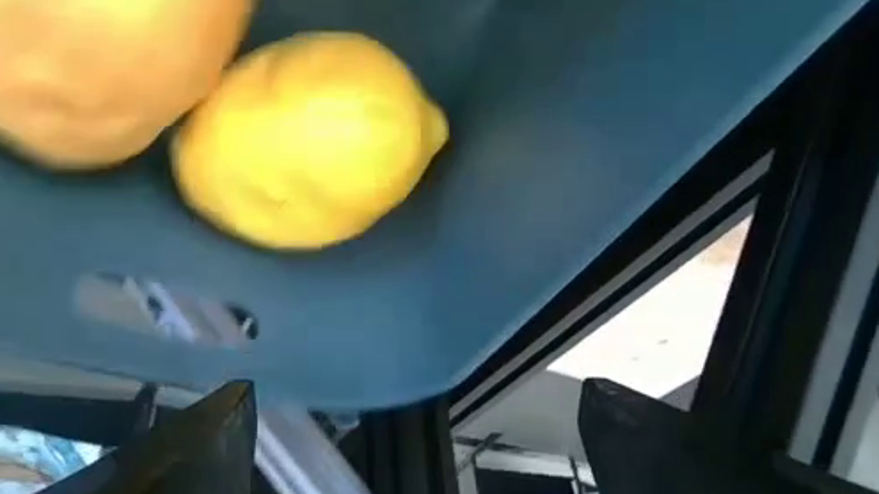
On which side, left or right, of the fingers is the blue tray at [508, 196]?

My answer: right.

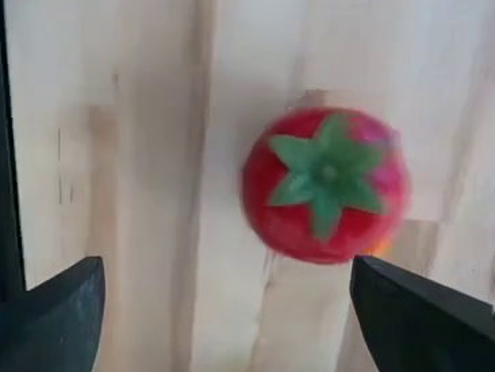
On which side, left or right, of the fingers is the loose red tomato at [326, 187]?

My answer: right.

